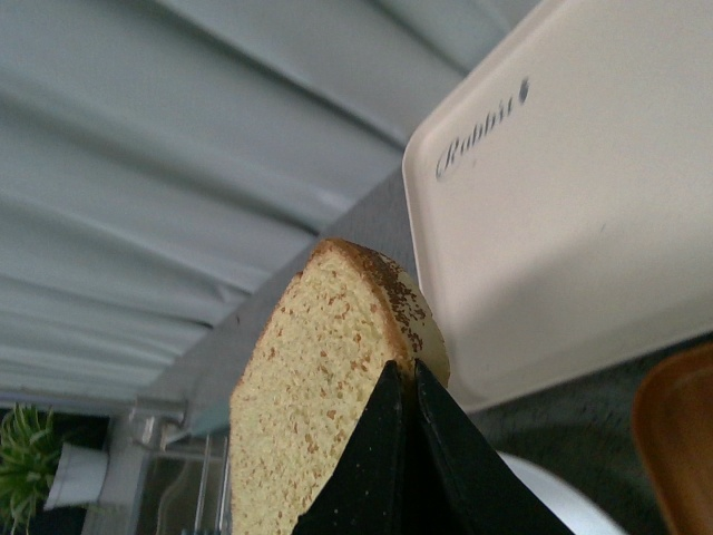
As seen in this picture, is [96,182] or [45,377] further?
[45,377]

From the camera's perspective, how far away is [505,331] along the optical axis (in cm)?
28.2

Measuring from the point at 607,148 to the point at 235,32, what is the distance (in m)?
0.258

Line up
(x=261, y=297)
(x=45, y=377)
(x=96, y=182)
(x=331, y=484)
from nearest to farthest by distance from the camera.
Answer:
(x=331, y=484), (x=96, y=182), (x=261, y=297), (x=45, y=377)

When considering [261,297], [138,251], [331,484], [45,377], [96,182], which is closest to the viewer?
[331,484]

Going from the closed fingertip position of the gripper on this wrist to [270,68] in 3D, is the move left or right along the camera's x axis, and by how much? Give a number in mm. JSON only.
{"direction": "left", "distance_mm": 77}

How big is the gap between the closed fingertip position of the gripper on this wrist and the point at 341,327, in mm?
30

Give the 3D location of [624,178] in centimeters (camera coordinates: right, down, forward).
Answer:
(14.8, -5.2, 24.3)

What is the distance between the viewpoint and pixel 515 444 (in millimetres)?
256

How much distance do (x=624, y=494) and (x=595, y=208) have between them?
0.148 meters

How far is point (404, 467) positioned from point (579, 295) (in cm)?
20.9

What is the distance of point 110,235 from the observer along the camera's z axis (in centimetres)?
56.9

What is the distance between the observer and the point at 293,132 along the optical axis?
16.19 inches

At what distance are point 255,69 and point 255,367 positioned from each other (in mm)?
280

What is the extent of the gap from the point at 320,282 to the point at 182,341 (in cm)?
82.5

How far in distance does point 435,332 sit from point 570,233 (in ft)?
0.620

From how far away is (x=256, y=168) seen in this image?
1.511 feet

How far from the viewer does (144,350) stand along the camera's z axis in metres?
0.922

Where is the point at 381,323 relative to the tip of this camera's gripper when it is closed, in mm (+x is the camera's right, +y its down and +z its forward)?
(-2, -10, 9)

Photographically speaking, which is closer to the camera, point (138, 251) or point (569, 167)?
point (569, 167)

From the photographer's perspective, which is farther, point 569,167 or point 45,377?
point 45,377

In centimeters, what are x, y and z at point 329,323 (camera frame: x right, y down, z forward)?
(-0.8, 1.5, 13.3)

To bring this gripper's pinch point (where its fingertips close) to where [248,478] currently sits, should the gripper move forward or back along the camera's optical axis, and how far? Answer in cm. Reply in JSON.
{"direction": "forward", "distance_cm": 7.5}

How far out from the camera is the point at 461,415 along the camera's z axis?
7.9 cm

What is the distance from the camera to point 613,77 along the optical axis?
26.5cm

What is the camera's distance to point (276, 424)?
15.8 cm

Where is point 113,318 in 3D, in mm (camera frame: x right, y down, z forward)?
(-423, 79, 764)
